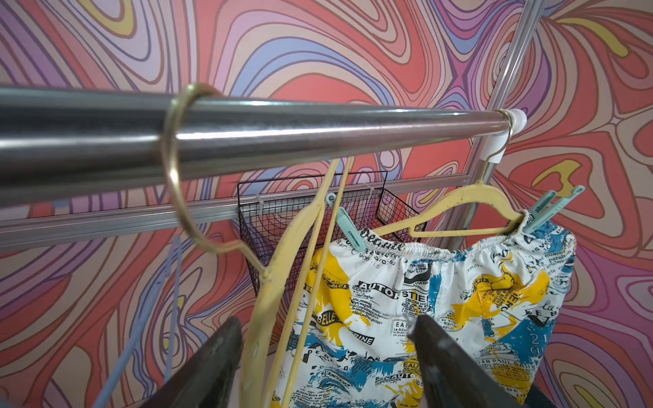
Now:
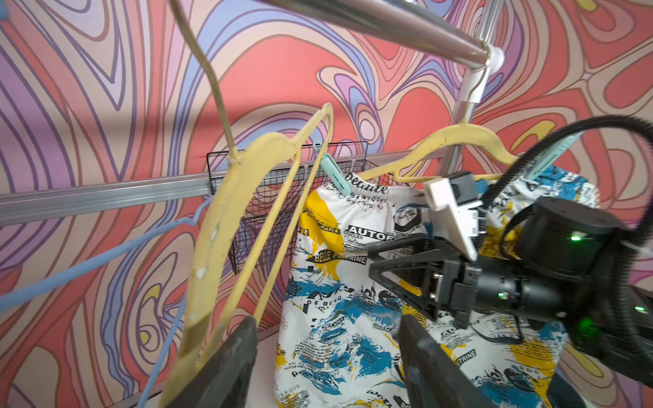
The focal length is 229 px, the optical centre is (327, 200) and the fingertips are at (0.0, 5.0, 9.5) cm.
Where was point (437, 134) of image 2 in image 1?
[455, 193]
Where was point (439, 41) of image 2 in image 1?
[455, 132]
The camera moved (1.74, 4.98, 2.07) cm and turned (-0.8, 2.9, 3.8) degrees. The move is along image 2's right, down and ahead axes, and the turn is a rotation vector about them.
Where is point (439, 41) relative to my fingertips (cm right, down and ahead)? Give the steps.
Match in image 1: (455, 132)
Lens distortion: small
Corrected for the turn = (455, 132) rotated by (0.8, -2.9, -3.8) degrees = (436, 123)
Shift in y = 123 - 41 = 82 px
Pixels from centre = 123 - 200 = -77 px
Depth = (focal length * move down - pixels from centre * move ahead) / shift = (229 * 4.98 - (-77) * 2.07) / 82 = (1140.42 - (-159.39)) / 82 = 1299.81 / 82 = 15.9 cm
Right of the camera ~ 7.8 cm
Down from the camera ~ -10.4 cm
Offset = (right, down, depth) - fingertips = (7.8, -10.4, 15.9) - (0.0, 5.0, 9.5) = (7.8, -15.4, 6.4) cm
Between the fingers? no
